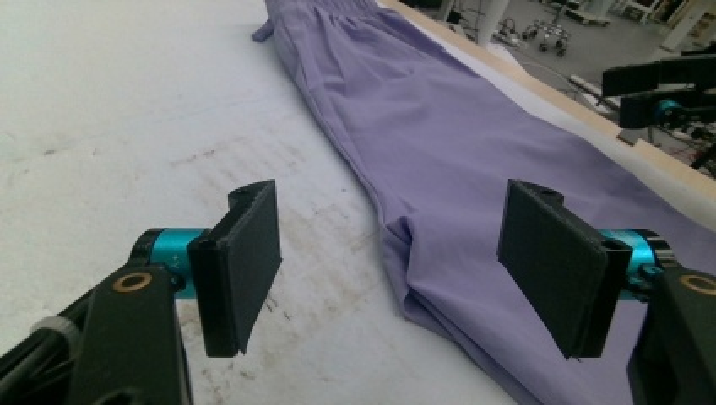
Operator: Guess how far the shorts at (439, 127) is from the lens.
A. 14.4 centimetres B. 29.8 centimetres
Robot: B. 29.8 centimetres
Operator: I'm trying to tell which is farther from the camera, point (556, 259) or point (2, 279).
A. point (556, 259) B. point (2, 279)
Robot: B. point (2, 279)
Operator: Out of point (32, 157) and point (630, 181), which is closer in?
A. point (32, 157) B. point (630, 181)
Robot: A. point (32, 157)
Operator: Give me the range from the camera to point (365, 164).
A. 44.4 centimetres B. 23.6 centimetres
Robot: B. 23.6 centimetres
